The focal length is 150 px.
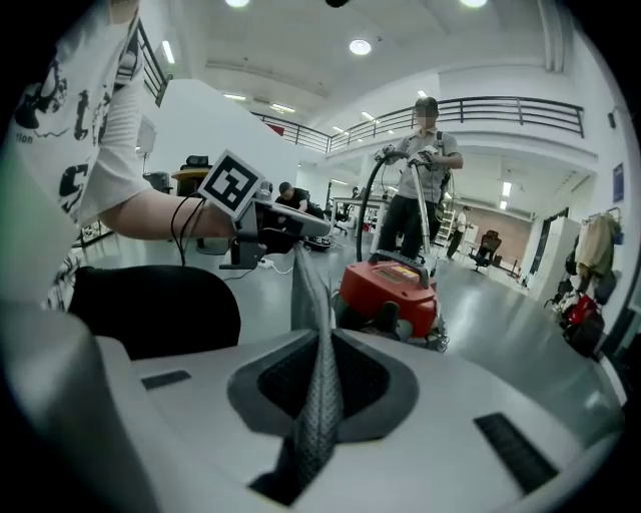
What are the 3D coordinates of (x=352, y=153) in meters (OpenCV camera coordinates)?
(0.900, -3.579, 4.751)

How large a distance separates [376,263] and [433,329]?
19.6 cm

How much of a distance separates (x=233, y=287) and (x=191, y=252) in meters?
0.865

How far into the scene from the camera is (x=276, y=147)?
3661 mm

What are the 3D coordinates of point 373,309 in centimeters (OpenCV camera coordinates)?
(8.0, 9.6, 24.7)

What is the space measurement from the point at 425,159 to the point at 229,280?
1.456 metres

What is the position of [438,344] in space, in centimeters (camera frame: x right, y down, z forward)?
(22.5, 18.2, 23.6)

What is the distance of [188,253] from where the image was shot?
1191mm

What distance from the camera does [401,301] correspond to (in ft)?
0.734

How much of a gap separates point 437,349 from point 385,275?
19.4 centimetres

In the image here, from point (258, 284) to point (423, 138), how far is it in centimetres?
162.2

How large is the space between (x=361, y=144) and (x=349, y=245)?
401.2 cm

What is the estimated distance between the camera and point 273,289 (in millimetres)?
948

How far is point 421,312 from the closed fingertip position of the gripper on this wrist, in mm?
210

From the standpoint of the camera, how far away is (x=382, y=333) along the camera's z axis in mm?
202

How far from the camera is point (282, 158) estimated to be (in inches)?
154.94

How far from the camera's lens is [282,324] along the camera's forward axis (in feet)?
2.230

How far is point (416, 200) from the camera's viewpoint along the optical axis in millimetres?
1009

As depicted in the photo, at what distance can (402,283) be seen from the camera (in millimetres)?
277
